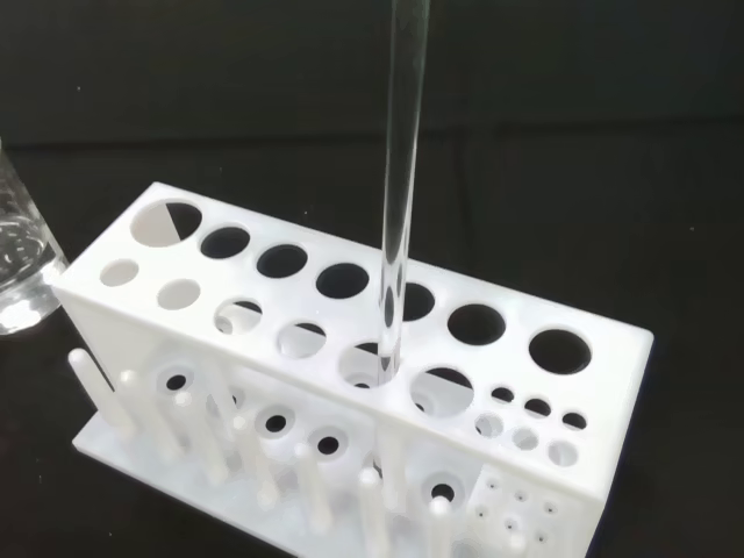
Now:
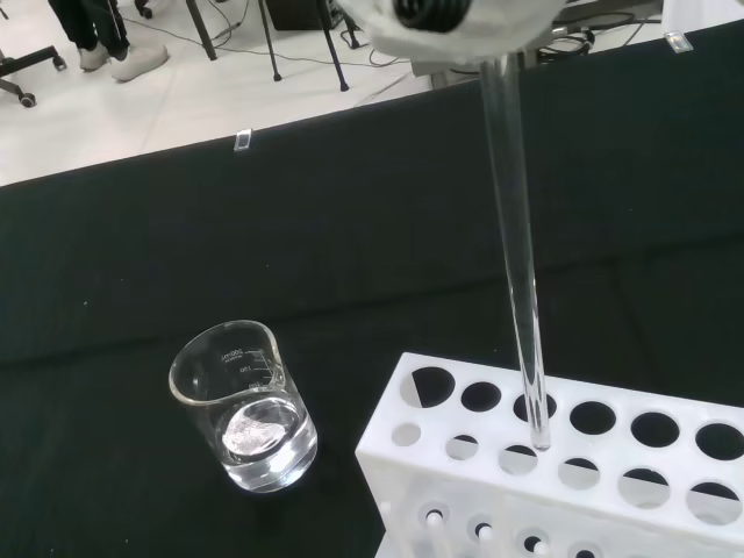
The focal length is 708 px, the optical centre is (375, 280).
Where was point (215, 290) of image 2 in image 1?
[12, 105]
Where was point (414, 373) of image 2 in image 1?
[168, 208]
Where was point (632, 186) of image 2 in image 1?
[513, 63]
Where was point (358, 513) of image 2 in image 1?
hidden
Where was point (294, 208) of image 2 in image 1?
[134, 30]
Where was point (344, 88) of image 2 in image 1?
out of view
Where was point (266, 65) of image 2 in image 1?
out of view
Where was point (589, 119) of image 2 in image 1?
out of view
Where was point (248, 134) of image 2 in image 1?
out of view
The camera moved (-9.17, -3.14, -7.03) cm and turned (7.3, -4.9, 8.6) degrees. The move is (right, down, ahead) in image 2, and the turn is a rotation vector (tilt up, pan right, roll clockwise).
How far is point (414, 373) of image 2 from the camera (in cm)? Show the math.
In image 1: (168, 208)
Lens distortion: small
With the camera's turn undone = (168, 208) rotated by (-7.3, 4.9, -8.6) degrees = (231, 325)
Shift in x = 231 - 414 = -183 px
Pixels from centre = 231 - 375 = -144 px
Depth = (focal length * move right - pixels from centre * move ahead) / shift = (708 * (-9.17) - (-144) * (-7.03)) / (-183) = (-6492.36 - 1012.32) / (-183) = -7504.68 / (-183) = 41.0 cm
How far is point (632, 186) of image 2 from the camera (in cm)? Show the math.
In image 1: (513, 63)
Lens distortion: small
With the camera's turn undone = (513, 63) rotated by (-7.3, 4.9, -8.6) degrees = (544, 133)
Shift in x = 544 - 632 = -88 px
Pixels from centre = 544 - 375 = 169 px
Depth = (focal length * move right - pixels from centre * move ahead) / shift = (708 * (-9.17) - 169 * (-7.03)) / (-88) = (-6492.36 - (-1188.07)) / (-88) = -5304.29 / (-88) = 60.3 cm
